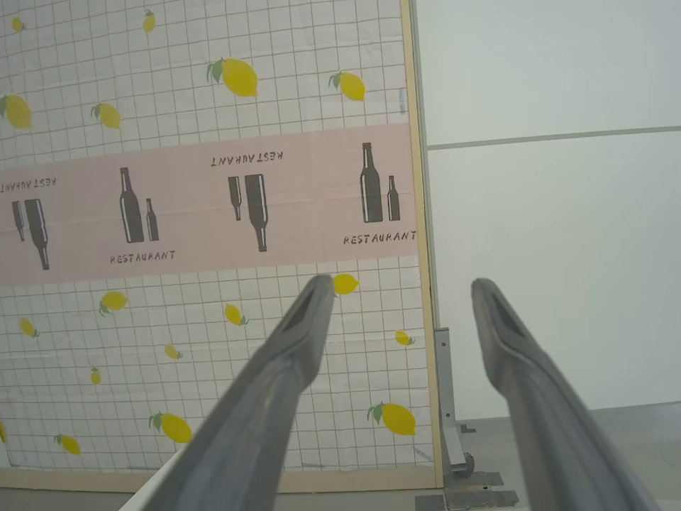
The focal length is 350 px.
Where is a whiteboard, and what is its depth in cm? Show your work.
Position in the image: (642, 236)
Opposite edges: (624, 135), (646, 403)
Size in pixels = sqrt((646 - 624)^2 + (403 - 135)^2) = 269 px
True size ≈ 73.9 cm
Depth = focal length * true size / size in pixels = 350 * 73.9 / 269 = 96.2 cm
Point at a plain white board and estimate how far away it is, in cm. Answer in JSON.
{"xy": [541, 66], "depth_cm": 87.9}
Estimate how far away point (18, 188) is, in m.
0.805
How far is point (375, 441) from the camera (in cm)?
83.1
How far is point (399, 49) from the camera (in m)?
0.737
